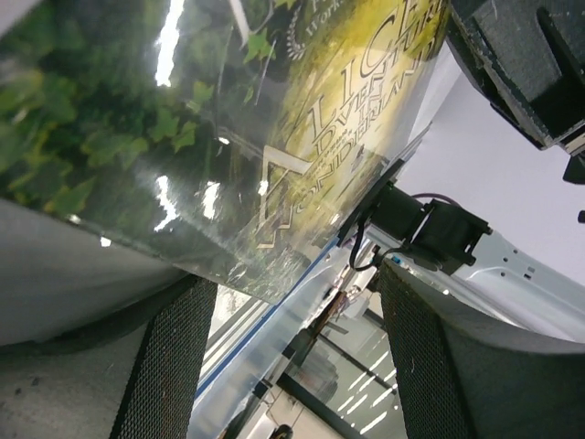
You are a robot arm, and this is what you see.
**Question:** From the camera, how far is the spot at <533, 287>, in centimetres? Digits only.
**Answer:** 41.8

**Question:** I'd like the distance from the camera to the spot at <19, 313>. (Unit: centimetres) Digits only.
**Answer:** 7.2

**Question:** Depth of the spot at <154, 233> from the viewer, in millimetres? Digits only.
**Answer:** 86

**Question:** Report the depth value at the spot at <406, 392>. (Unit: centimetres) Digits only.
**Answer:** 10.9

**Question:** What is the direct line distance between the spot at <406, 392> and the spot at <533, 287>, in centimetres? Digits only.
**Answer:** 39.5

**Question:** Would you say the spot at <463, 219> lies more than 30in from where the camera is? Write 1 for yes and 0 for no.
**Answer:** 0

